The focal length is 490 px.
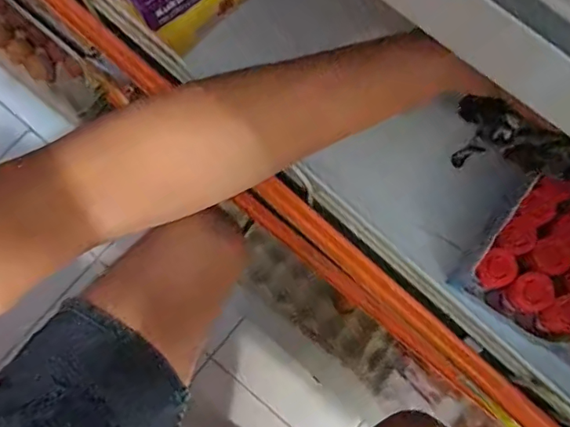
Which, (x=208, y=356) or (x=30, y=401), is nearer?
(x=30, y=401)

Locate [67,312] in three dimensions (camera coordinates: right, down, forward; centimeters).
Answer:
(-21.0, 9.7, 47.6)

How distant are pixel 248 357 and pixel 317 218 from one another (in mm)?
638

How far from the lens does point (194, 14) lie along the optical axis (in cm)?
39.3

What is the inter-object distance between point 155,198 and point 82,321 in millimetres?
252

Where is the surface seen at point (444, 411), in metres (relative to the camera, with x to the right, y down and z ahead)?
(0.259, 0.324, 0.771)

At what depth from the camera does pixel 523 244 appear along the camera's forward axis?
0.31 metres

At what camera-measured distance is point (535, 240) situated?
30.7cm

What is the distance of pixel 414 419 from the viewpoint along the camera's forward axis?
1.680ft

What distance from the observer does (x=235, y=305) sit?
0.94 meters

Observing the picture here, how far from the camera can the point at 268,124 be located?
0.28 m

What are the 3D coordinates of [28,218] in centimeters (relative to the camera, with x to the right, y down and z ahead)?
(-13.0, 0.3, 25.2)

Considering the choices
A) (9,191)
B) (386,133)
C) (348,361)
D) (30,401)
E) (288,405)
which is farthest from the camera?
(288,405)

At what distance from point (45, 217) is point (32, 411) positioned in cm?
26.2

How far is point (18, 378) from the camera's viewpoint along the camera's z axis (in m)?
0.44

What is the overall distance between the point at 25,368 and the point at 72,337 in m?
0.05

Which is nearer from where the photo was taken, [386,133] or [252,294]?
[386,133]

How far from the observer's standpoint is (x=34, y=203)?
25.2cm

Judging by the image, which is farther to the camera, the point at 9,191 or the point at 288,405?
the point at 288,405

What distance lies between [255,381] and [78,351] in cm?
51.9

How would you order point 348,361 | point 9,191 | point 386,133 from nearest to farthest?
point 9,191, point 386,133, point 348,361

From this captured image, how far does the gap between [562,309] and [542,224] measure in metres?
0.06

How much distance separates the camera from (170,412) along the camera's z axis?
486 mm
